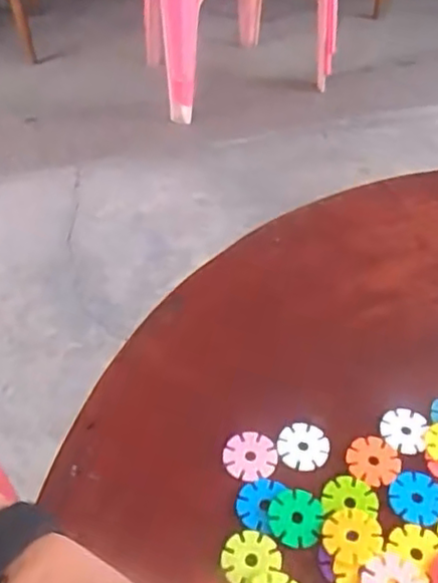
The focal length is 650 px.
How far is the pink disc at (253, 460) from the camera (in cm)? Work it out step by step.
Edges: (222, 457), (278, 457)
Actual span ~ 3.4 cm
Apparent span = 278 - 222 = 56 px
Depth = focal length * actual span / apparent span = 650 * 3.4 / 56 = 39.5 cm
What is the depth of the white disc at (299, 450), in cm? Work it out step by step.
Edges: (276, 447), (329, 447)
Actual span ~ 3.3 cm
Apparent span = 329 - 276 = 53 px
Depth = focal length * actual span / apparent span = 650 * 3.3 / 53 = 40.5 cm
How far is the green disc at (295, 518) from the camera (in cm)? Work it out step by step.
Edges: (295, 488), (295, 549)
Actual span ~ 3.4 cm
Apparent span = 549 - 488 = 61 px
Depth = focal length * actual span / apparent span = 650 * 3.4 / 61 = 36.2 cm
